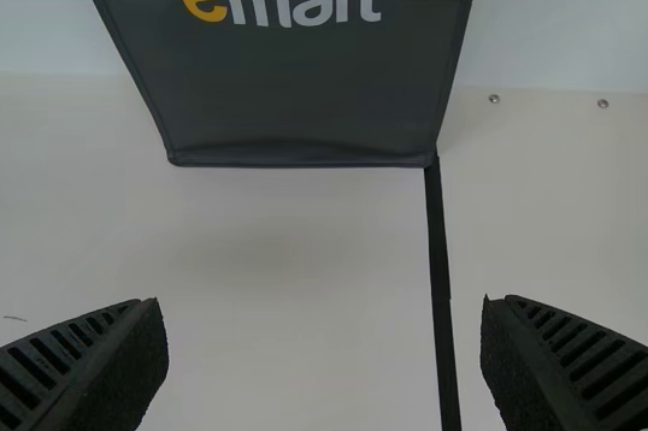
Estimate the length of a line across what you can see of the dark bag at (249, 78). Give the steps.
Actual size ≈ 28.8 cm
Edge pixels: (134, 78), (452, 78)
Size in pixels = 452 - 134 = 318 px
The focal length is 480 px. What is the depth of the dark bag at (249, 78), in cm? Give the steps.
Distance from the camera = focal length · actual size / size in pixels = 480 · 28.8 / 318 = 43.5 cm
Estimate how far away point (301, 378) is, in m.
0.429
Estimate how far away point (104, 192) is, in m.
0.505
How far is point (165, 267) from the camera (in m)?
0.470
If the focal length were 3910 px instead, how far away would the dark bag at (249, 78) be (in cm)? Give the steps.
Distance from the camera = focal length · actual size / size in pixels = 3910 · 28.8 / 318 = 354.1 cm
